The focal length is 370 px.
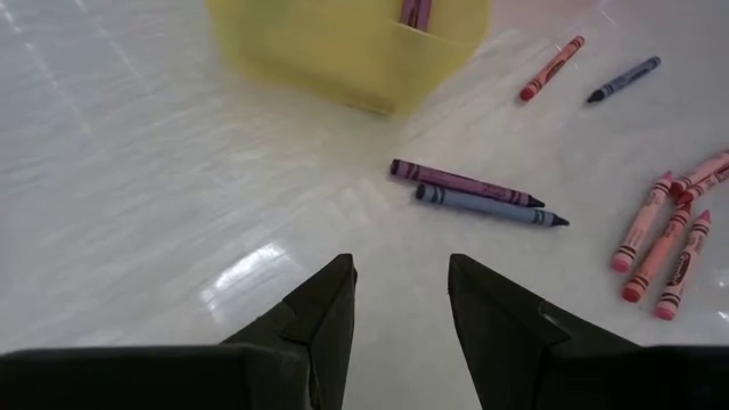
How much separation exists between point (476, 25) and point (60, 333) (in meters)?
0.216

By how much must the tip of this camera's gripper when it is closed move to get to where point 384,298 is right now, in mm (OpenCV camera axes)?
(-2, 24, 65)

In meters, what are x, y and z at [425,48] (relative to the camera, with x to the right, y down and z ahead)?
(0.025, -0.070, 0.160)

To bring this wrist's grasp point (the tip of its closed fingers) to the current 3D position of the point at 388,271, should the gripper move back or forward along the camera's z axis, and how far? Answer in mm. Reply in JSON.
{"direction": "forward", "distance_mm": 70}

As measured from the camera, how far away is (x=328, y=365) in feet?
0.236

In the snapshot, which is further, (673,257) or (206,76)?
(673,257)

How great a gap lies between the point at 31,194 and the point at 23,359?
0.159 m

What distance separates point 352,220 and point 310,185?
0.027 m

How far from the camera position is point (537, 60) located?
25.9 centimetres

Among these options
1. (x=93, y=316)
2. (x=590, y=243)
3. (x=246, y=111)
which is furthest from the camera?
(x=590, y=243)

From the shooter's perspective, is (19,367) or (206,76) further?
(206,76)

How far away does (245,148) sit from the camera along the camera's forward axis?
18.3 cm

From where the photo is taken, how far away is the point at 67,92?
0.558 ft

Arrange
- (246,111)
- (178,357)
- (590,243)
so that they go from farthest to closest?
(590,243), (246,111), (178,357)

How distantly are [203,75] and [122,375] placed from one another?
0.612 feet

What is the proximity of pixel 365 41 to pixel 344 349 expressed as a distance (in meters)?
0.131

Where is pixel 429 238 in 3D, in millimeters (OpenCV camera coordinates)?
(32, 16, 191)

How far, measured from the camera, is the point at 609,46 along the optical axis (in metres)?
0.287

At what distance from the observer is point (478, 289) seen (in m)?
0.082

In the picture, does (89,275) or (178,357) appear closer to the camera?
(178,357)

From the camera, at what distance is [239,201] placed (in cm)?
17.3

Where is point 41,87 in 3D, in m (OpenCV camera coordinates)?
(-0.150, -0.056, 0.168)

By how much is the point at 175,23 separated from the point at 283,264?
0.473 feet

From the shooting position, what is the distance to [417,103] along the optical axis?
20.1 cm

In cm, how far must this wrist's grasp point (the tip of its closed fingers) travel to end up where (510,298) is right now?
3.9

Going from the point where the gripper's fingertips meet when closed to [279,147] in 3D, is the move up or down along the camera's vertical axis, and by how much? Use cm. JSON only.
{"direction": "up", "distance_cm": 5.0}

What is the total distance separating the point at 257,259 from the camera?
0.546ft
